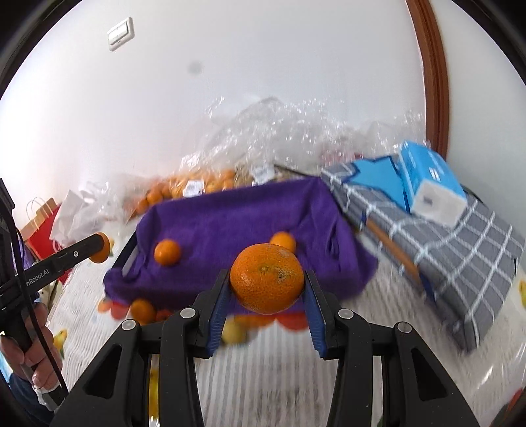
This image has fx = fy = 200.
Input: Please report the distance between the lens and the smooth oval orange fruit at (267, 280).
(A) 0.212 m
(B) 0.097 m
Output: B
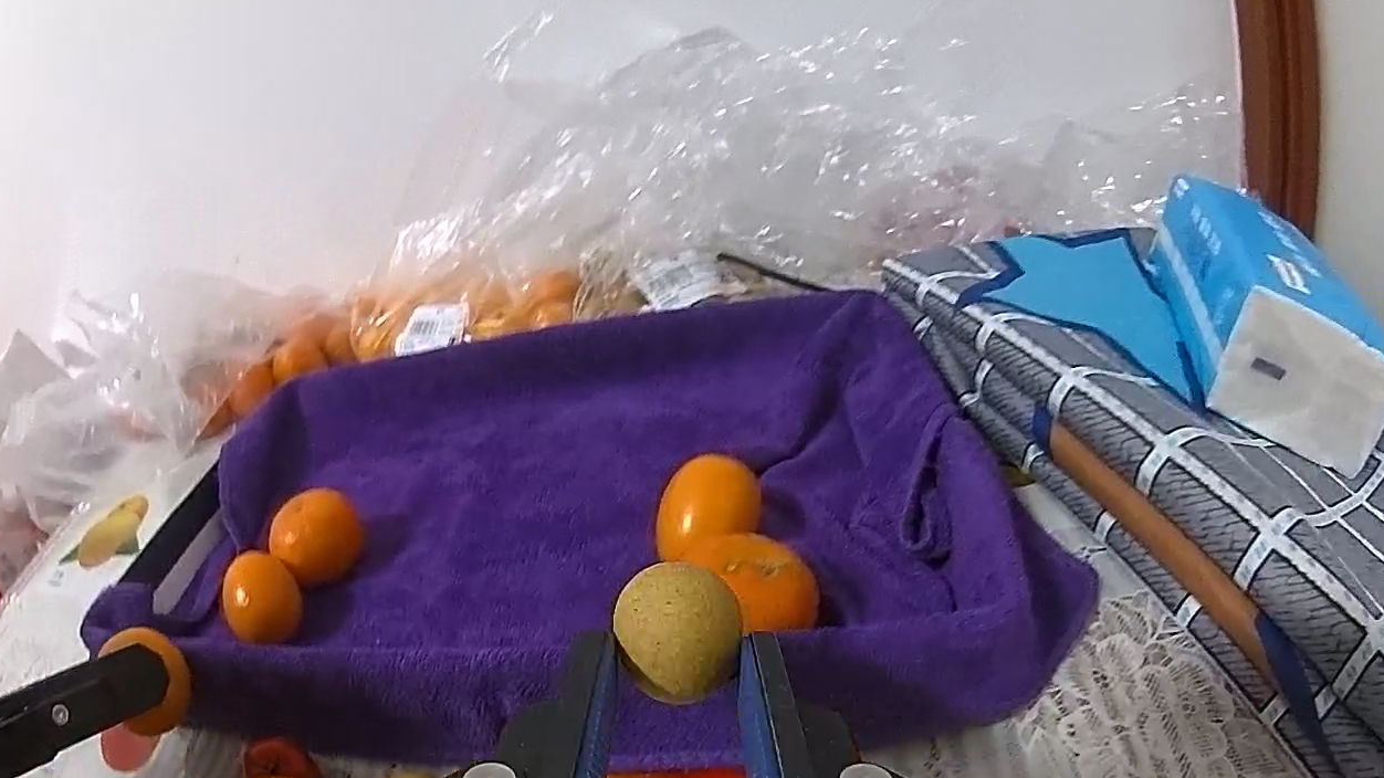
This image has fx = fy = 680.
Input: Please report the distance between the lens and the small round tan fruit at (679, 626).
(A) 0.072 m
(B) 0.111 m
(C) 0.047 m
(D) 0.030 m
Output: B
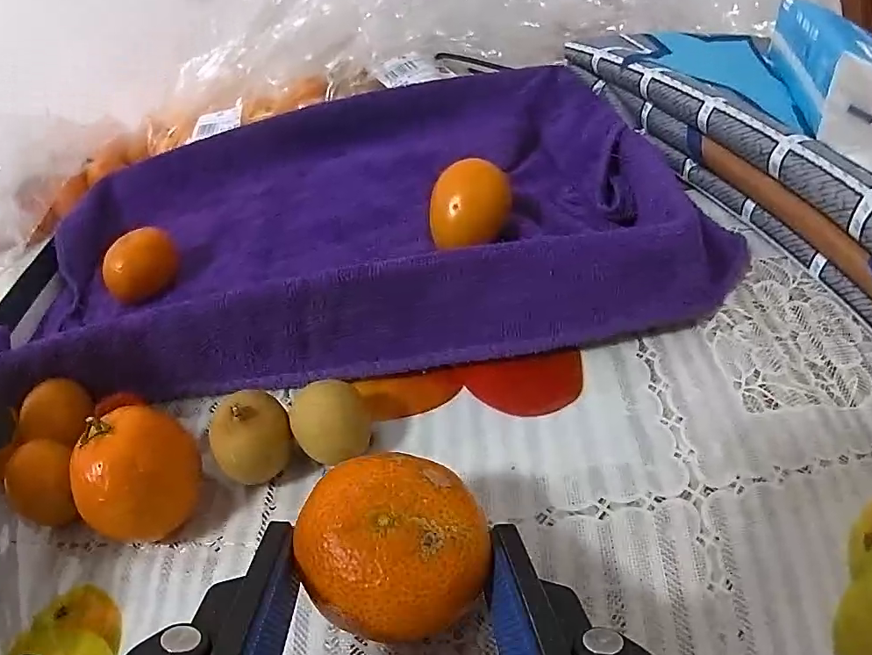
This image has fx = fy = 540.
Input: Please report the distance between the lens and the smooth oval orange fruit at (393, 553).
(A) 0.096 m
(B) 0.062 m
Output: A
